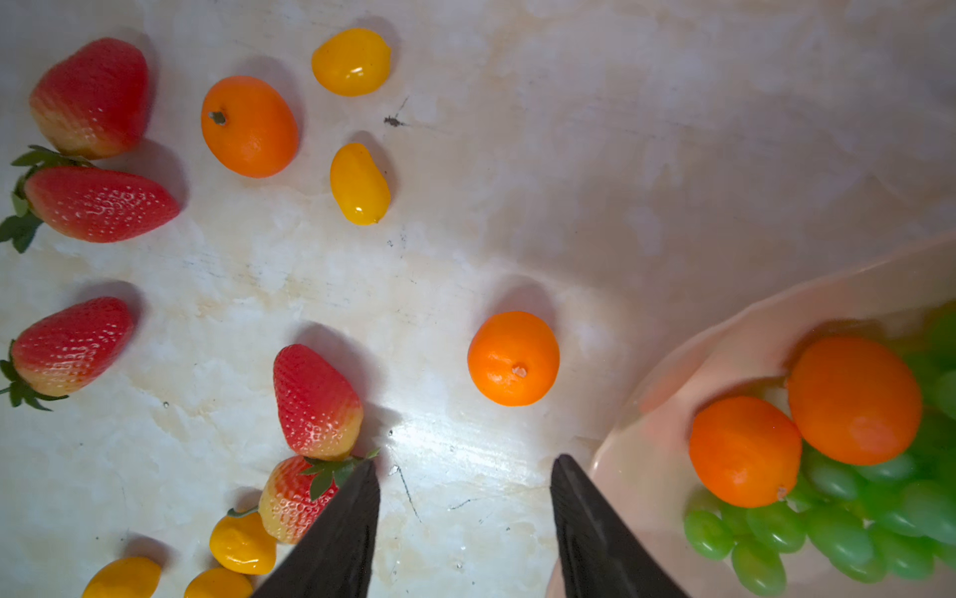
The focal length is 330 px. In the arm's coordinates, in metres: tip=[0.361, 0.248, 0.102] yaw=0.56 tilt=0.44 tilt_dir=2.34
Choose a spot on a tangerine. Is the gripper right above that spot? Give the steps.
Tangerine: pixel (513, 352)
Going straight down, the gripper lands at: (481, 399)
Offset right in the picture ≈ 0.014 m
Offset up in the picture ≈ 0.022 m
Picture right, in the arm's axes = (cos(yaw), sin(yaw)) = (cos(0.56), sin(0.56)) = (0.847, 0.531)
Picture up, in the arm's axes = (-sin(yaw), cos(yaw)) = (-0.531, 0.847)
Move = offset right × picture right + offset up × picture up = 0.014 × (0.847, 0.531) + 0.022 × (-0.531, 0.847) = (0.000, 0.026) m
Goal = tip + move = (0.361, 0.248) + (0.000, 0.026) = (0.361, 0.274) m
Distance to move = √(0.000² + 0.026²) = 0.026 m
Lined up (within 0.02 m)? 0.026 ≥ 0.02, so no
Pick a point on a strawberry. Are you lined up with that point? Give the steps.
Strawberry: pixel (77, 343)
Going straight down, the gripper lands at: (481, 399)
Offset right in the picture ≈ -0.216 m
Offset up in the picture ≈ 0.019 m
Picture right, in the arm's axes = (cos(yaw), sin(yaw)) = (cos(0.56), sin(0.56)) = (0.847, 0.531)
Picture up, in the arm's axes = (-sin(yaw), cos(yaw)) = (-0.531, 0.847)
Move = offset right × picture right + offset up × picture up = -0.216 × (0.847, 0.531) + 0.019 × (-0.531, 0.847) = (-0.193, -0.099) m
Goal = tip + move = (0.361, 0.248) + (-0.193, -0.099) = (0.168, 0.149) m
Distance to move = √((-0.193)² + (-0.099)²) = 0.217 m
Lined up (within 0.02 m)? 0.217 ≥ 0.02, so no
